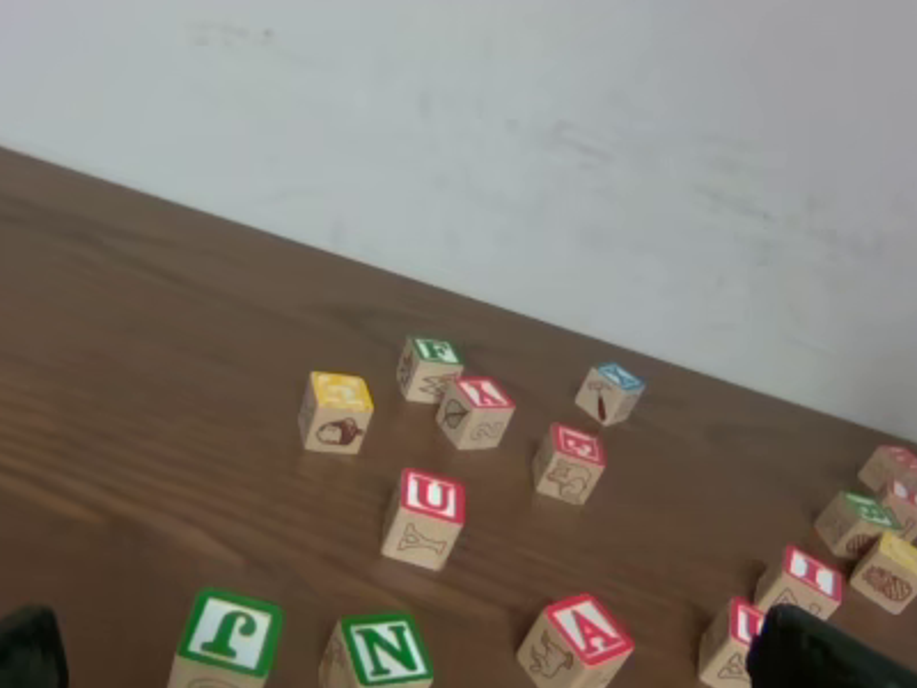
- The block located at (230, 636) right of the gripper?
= No.
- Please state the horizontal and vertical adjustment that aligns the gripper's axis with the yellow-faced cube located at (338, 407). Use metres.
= left by 0.032, down by 0.106
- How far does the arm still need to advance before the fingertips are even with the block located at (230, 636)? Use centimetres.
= 11.7
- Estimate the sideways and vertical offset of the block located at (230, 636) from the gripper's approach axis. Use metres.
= left by 0.056, down by 0.113
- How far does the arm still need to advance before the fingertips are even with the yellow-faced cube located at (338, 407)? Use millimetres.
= 270
